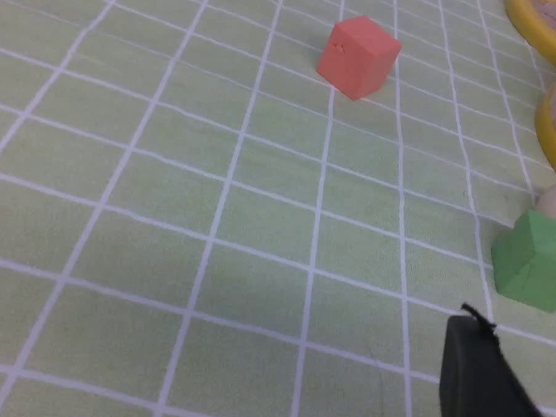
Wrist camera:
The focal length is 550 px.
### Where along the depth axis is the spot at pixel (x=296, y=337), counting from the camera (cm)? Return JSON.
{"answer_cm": 23.1}

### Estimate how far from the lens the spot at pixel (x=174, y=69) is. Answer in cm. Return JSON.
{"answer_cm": 32.7}

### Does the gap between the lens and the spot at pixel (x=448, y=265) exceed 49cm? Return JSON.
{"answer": false}

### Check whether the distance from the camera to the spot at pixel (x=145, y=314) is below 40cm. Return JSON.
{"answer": true}

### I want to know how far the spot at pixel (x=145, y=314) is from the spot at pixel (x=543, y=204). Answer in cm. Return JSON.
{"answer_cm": 24.3}

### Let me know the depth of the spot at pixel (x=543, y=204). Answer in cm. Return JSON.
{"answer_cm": 32.8}

